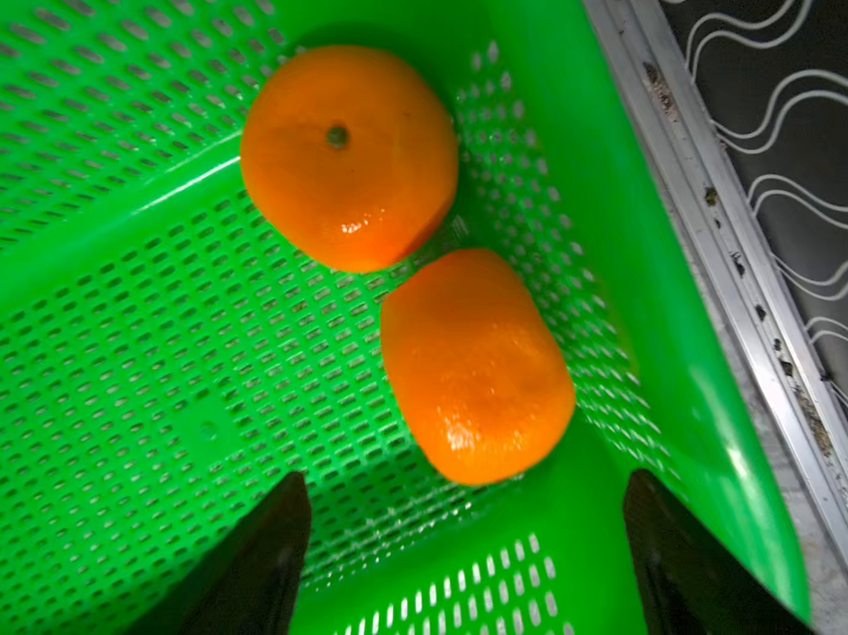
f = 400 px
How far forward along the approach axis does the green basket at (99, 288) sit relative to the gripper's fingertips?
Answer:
0.092 metres
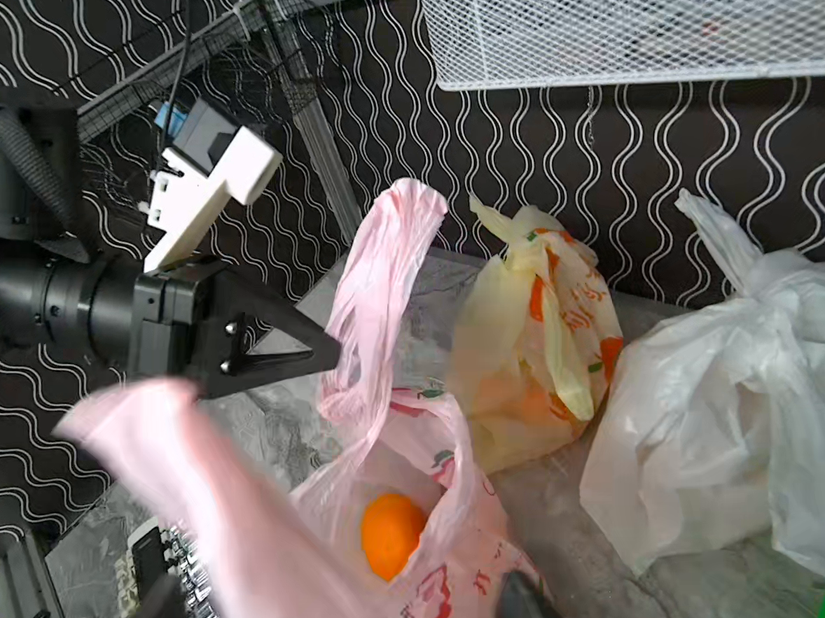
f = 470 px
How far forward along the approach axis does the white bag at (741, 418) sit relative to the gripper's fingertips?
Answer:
0.211 metres
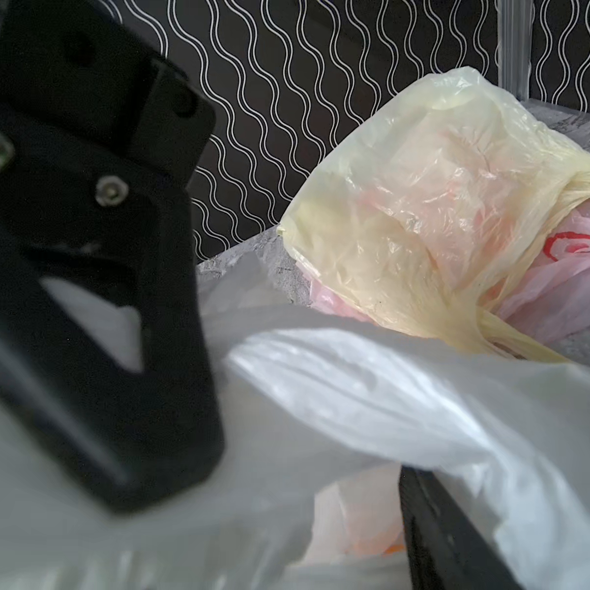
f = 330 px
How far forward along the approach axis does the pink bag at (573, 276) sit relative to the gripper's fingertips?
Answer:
0.226 metres
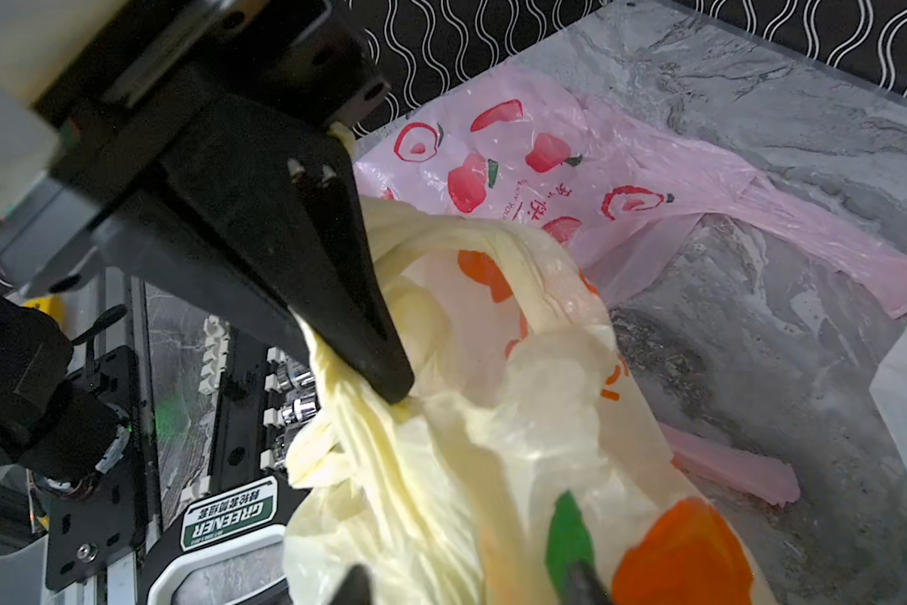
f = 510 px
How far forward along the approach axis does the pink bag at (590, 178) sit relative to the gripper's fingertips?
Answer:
0.409 metres
